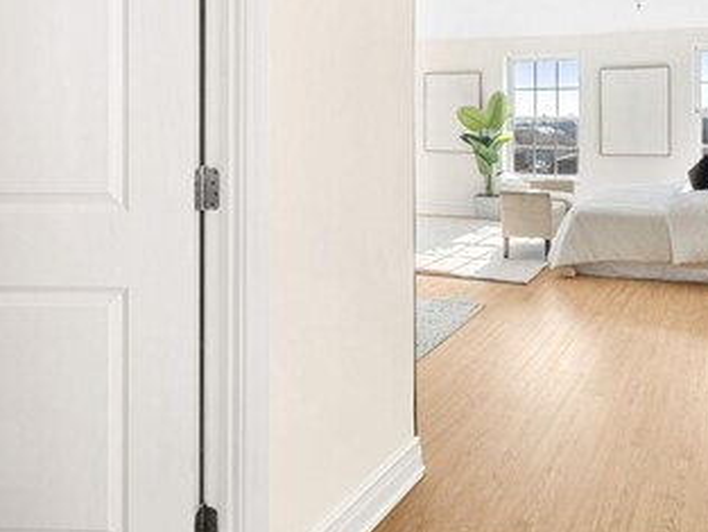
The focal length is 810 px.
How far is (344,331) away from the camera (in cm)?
221

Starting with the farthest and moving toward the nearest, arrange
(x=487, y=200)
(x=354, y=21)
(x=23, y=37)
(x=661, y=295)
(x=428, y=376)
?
1. (x=487, y=200)
2. (x=661, y=295)
3. (x=428, y=376)
4. (x=354, y=21)
5. (x=23, y=37)

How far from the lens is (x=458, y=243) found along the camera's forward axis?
813cm

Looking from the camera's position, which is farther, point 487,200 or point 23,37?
point 487,200

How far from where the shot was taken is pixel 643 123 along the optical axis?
9571 millimetres

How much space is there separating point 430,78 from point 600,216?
5117 millimetres

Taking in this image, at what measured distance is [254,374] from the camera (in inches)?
68.5

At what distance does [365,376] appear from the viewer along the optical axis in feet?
7.68

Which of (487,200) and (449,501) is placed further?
(487,200)

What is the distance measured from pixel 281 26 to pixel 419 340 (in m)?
2.84

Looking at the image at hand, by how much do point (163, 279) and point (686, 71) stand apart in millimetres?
9104

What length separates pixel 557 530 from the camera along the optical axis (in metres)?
2.31

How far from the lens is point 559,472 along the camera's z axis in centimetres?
272

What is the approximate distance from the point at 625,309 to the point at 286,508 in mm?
3823

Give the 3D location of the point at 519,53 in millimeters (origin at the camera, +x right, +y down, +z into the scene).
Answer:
(2147, -2766, 10232)

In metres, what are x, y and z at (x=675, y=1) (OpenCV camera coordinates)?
(3.15, -2.59, 7.64)

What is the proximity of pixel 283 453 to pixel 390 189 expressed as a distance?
3.09ft

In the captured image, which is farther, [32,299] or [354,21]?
[354,21]

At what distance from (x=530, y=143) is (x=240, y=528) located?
9.34 metres

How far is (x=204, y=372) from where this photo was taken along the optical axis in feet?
5.73

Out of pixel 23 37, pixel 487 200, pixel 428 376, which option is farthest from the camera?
pixel 487 200

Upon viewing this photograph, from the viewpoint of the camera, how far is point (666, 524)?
234 cm

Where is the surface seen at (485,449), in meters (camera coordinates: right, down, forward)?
(0.47, 0.65, 2.95)
